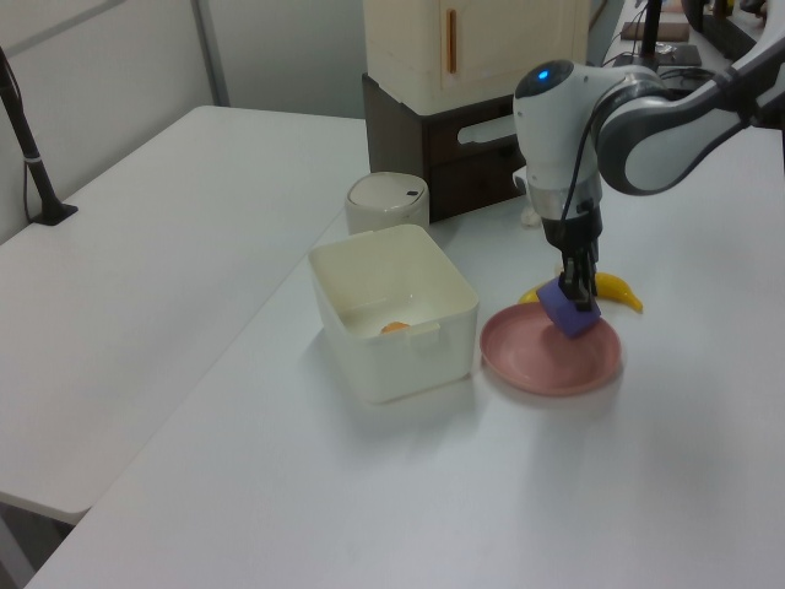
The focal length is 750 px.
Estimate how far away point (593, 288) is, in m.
1.070
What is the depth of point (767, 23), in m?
0.758
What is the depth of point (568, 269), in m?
0.981
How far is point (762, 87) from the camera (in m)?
0.749
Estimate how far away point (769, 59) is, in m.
0.737
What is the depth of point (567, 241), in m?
0.959
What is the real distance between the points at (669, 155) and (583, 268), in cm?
25.1
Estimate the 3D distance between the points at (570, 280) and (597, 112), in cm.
22.7
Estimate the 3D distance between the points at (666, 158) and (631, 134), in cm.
4.5
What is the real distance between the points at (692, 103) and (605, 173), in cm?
11.0
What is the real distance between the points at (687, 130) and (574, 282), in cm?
26.2
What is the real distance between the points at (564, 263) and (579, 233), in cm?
5.0
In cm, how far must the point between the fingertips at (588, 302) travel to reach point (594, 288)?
2.1
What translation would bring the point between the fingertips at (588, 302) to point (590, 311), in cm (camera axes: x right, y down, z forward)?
-0.1, 1.2, -1.9
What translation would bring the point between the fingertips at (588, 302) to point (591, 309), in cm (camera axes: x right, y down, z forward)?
0.0, 1.0, -2.1
